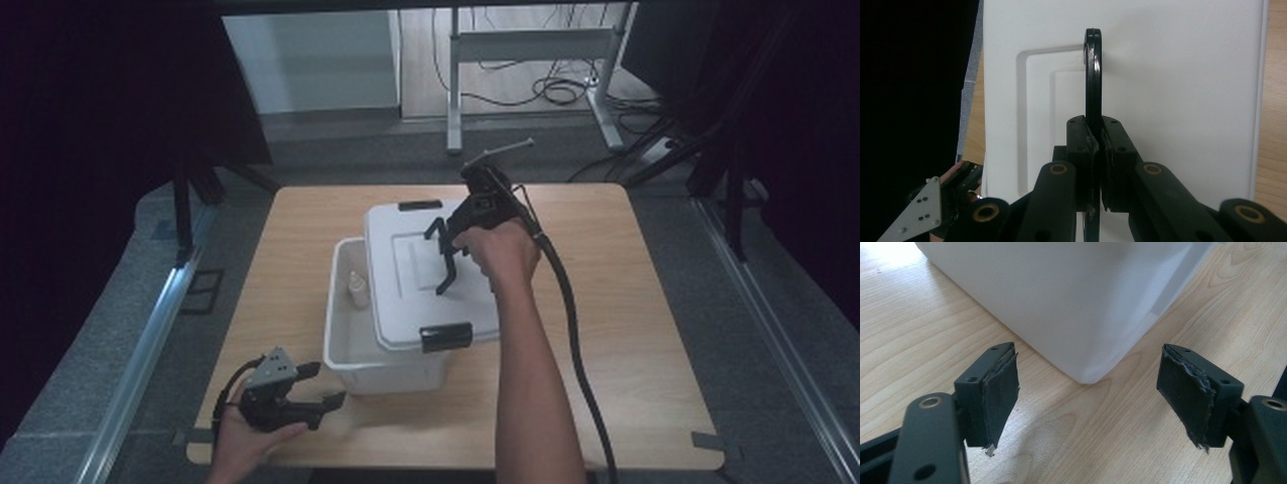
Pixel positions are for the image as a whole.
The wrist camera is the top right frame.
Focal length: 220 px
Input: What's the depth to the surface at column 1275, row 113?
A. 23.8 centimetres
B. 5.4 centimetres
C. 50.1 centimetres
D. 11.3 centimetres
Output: A
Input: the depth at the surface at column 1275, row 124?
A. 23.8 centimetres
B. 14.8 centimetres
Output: A
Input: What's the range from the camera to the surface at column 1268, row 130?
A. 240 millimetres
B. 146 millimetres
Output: A
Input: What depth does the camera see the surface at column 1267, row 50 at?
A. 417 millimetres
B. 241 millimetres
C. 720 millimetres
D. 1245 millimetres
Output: B
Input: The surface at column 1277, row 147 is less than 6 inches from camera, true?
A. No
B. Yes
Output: A
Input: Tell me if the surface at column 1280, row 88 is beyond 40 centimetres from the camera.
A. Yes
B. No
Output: B
